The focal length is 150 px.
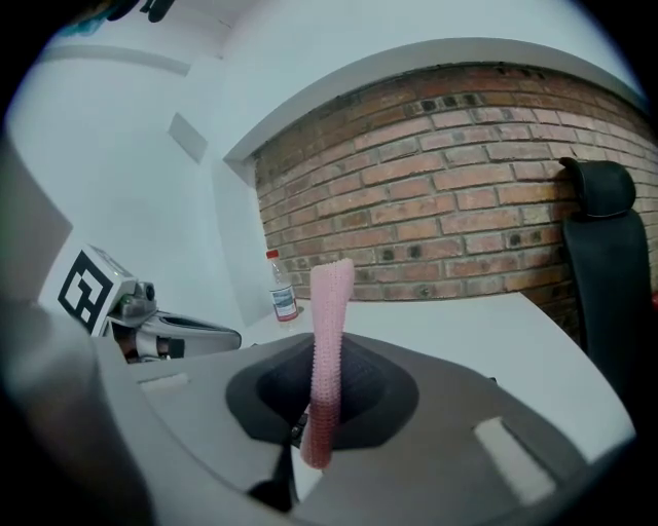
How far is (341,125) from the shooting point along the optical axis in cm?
42.1

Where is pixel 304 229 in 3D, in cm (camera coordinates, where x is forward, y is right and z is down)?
(56.7, -9.3, -11.0)

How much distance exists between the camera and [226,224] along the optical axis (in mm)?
550

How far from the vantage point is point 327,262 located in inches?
21.44

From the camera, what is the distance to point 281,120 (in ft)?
1.38

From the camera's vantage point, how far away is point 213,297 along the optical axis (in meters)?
0.49

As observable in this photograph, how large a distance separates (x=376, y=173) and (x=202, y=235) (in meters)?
0.66

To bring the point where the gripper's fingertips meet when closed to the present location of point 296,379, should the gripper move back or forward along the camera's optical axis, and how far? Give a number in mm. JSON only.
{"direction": "back", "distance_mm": 38}

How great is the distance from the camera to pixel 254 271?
635 millimetres

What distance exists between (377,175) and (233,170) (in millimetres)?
607

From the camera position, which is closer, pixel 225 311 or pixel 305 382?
pixel 305 382

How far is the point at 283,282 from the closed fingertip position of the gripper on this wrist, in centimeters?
30.7

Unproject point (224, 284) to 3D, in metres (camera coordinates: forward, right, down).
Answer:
(0.531, -0.407, 0.096)

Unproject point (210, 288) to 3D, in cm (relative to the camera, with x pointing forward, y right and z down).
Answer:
(49.0, -44.4, 10.8)

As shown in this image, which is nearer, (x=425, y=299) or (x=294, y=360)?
(x=294, y=360)

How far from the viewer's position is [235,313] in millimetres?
551

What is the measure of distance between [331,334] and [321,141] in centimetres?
59.7

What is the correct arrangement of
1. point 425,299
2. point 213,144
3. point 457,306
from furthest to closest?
point 213,144 > point 425,299 > point 457,306

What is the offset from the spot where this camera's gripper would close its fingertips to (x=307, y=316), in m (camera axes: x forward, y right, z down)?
(0.371, -0.063, 0.132)

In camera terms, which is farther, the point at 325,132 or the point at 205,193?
the point at 205,193

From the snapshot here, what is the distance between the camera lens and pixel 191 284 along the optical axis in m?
0.45

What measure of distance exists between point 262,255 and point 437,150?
29.41 inches

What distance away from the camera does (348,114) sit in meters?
0.40

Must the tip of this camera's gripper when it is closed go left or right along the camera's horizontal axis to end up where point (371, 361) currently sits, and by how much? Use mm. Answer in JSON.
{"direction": "right", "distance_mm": 26}

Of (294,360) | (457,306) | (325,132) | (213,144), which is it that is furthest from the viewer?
(213,144)

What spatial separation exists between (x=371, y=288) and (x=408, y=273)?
124 millimetres

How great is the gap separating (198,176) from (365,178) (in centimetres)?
70.9
